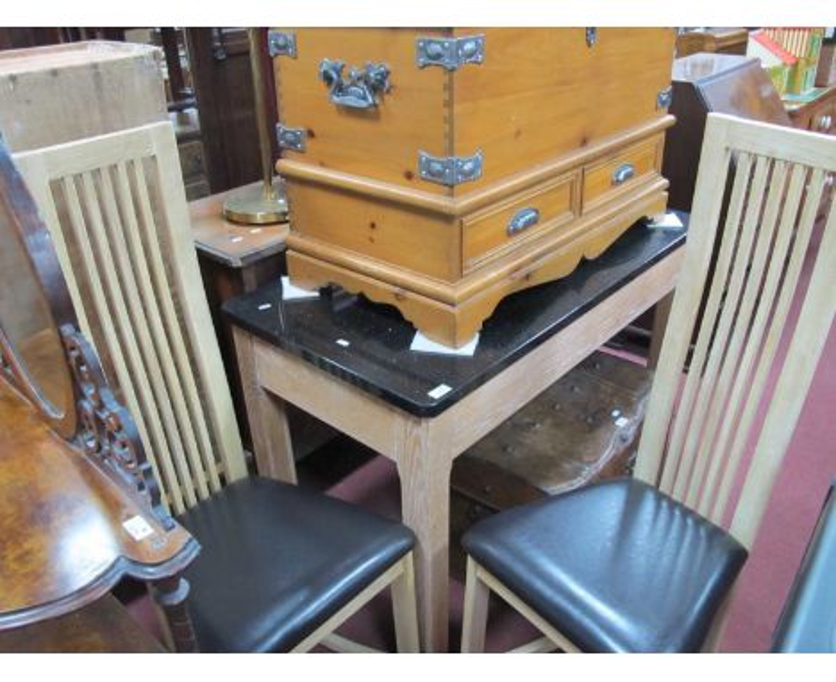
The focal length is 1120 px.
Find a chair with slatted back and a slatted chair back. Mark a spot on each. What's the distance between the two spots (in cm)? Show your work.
Chair with slatted back: at (190, 407), depth ≈ 223.3 cm
Slatted chair back: at (143, 297), depth ≈ 209.4 cm
Gap in the image plane ≈ 22.3 cm
Depth gap = 223.3 − 209.4 = 13.9 cm
Distance = √(gap in the image plane² + depth gap²) = √(22.3² + 13.9²) = 26.3 cm
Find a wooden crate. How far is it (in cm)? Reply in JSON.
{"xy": [463, 158], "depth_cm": 196.4}
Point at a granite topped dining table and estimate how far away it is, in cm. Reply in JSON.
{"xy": [431, 386], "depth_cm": 202.4}
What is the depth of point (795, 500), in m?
2.854
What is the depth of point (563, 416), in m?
2.624
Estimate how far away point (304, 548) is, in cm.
204.8
